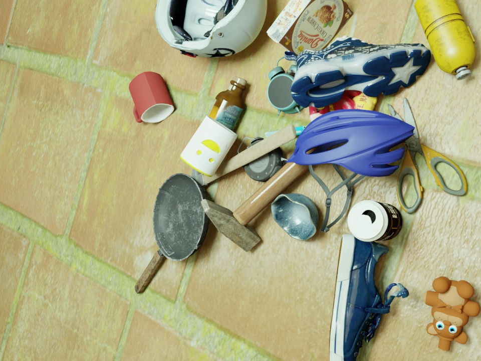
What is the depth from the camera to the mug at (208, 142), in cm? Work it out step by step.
Edges: (222, 124), (194, 169)
Actual size parallel to the image plane ~ 11.4 cm
Apparent size = sqrt((222 - 194)**2 + (169 - 124)**2) = 53 px
Focal length ~ 460 px
Depth = focal length * actual size / apparent size = 460 * 11.4 / 53 = 98.9 cm
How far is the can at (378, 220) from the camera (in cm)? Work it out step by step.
Edges: (347, 220), (402, 220)
Actual size parallel to the image plane ~ 10.0 cm
Apparent size = 402 - 347 = 55 px
Depth = focal length * actual size / apparent size = 460 * 10.0 / 55 = 83.6 cm
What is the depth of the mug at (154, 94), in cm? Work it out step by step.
Edges: (151, 71), (151, 123)
Actual size parallel to the image plane ~ 13.0 cm
Apparent size = 123 - 71 = 52 px
Depth = focal length * actual size / apparent size = 460 * 13.0 / 52 = 115.0 cm
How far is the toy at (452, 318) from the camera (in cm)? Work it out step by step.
Edges: (446, 277), (446, 350)
Actual size parallel to the image plane ~ 12.7 cm
Apparent size = 350 - 277 = 73 px
Depth = focal length * actual size / apparent size = 460 * 12.7 / 73 = 80.0 cm
